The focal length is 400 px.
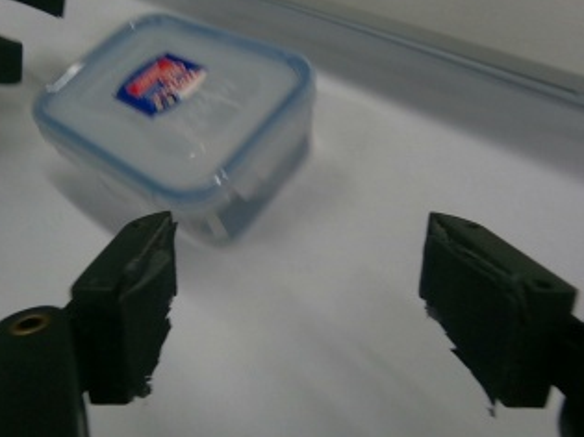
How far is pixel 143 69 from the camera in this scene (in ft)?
0.617

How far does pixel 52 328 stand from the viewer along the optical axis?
0.062m

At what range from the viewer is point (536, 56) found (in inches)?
8.17

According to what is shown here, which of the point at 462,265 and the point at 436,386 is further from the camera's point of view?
the point at 436,386

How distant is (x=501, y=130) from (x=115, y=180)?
18.3 cm

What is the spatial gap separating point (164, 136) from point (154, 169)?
17 millimetres

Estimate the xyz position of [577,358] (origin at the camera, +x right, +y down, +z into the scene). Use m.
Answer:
(0.047, 0.023, 0.070)

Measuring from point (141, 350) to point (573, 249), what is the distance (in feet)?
0.561

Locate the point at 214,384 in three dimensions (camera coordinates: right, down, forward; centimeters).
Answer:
(-3.1, 6.6, 15.8)

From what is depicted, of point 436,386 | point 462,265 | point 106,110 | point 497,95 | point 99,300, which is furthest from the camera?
point 497,95

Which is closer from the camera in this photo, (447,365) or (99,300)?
(99,300)

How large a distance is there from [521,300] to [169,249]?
2.72 inches

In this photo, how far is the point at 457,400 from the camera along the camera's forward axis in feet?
0.477

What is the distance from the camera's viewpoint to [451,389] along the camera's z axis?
147 millimetres

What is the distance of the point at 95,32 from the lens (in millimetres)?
312

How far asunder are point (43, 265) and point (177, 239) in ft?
0.237

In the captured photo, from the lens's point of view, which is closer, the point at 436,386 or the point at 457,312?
the point at 457,312

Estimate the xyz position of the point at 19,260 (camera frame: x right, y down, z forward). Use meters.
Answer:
(-0.144, 0.022, 0.202)

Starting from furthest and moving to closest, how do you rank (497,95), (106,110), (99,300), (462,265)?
(497,95), (106,110), (462,265), (99,300)

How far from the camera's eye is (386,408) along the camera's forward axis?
0.147m

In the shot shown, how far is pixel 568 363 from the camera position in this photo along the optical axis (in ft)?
0.232

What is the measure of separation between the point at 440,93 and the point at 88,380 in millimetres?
217

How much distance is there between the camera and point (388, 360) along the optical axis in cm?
15.5
